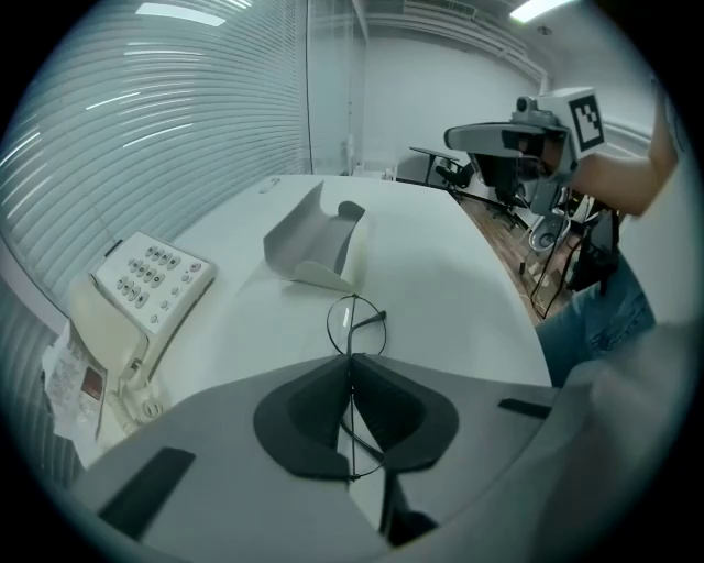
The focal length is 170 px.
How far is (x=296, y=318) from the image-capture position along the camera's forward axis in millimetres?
145

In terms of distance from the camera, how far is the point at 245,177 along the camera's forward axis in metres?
0.421

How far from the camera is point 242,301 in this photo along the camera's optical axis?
0.501ft

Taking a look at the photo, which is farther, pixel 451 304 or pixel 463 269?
pixel 463 269

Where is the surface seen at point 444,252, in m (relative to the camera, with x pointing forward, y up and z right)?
(0.224, 0.036, 0.139)

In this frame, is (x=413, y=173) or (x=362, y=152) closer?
(x=362, y=152)

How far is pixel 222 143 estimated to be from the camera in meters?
0.293

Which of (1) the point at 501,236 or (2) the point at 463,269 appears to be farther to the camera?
(1) the point at 501,236

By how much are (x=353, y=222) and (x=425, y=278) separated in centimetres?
14.3

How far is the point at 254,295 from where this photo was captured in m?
0.159

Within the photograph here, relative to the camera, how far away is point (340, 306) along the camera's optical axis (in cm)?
15.7

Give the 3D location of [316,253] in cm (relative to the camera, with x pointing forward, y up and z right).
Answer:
(20.9, 3.0, -4.4)

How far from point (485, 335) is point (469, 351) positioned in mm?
31

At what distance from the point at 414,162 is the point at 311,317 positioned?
315.9 cm

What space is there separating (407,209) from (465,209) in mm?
2647

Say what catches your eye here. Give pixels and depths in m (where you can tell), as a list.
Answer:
- thin wire-framed glasses (354, 327)
- case (314, 236): 0.229 m

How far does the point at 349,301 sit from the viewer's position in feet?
0.526

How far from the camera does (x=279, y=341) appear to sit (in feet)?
0.423
